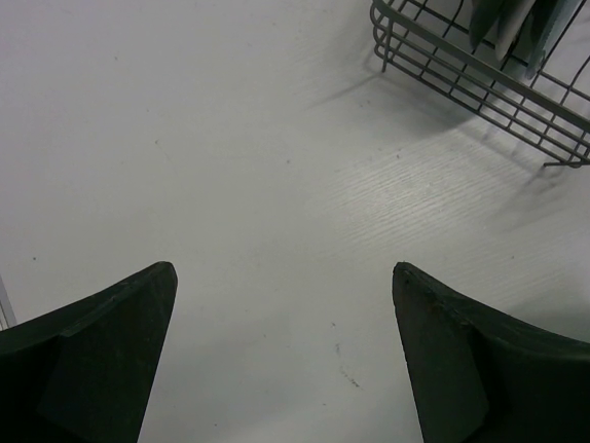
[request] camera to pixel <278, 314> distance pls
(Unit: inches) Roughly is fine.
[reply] about 14 inches
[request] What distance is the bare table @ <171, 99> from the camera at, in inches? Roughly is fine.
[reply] about 15 inches
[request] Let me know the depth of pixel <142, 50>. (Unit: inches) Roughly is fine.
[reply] about 15 inches
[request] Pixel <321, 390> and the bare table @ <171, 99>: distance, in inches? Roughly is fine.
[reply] about 12 inches
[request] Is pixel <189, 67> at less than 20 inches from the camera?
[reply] yes
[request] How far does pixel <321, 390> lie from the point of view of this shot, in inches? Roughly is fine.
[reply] about 14 inches
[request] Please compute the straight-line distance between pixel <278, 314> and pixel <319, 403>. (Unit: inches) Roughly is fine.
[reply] about 3 inches
